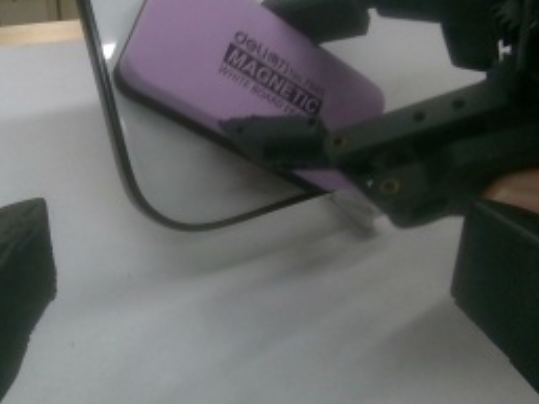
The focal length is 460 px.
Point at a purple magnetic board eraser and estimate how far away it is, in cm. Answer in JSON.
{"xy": [217, 64], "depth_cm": 17.0}
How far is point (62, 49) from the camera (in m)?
0.36
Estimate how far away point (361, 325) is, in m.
0.20
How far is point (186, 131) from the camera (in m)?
0.19
